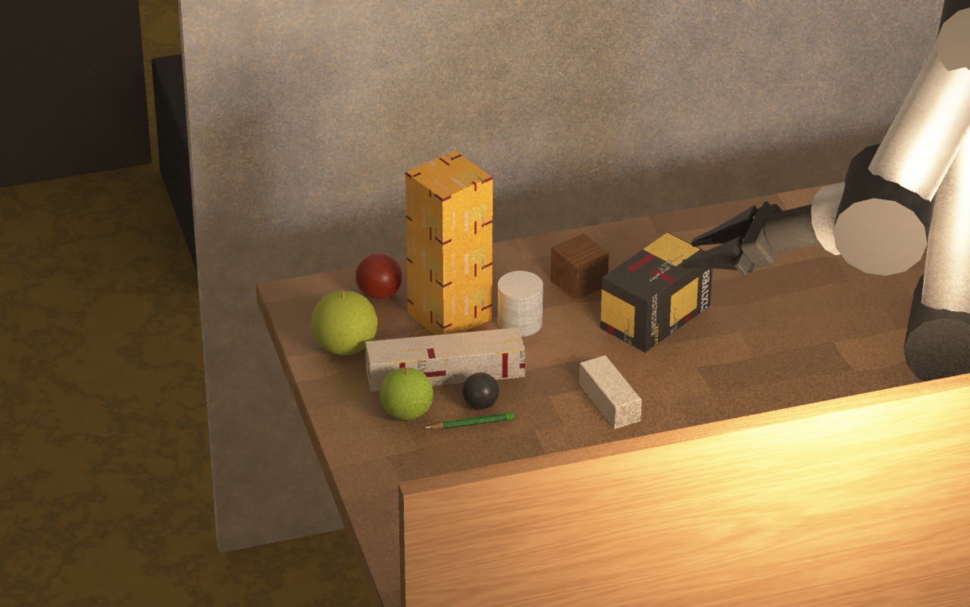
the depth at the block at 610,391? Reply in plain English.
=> The camera is 3.37 metres from the block at 610,391.
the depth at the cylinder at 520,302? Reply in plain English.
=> The camera is 3.47 metres from the cylinder at 520,302.
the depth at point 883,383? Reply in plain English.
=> The camera is 3.43 metres from point 883,383.
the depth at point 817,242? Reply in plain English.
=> The camera is 3.11 metres from point 817,242.
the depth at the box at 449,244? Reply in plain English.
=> The camera is 3.41 metres from the box at 449,244.
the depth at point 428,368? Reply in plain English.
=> The camera is 3.41 metres from point 428,368.
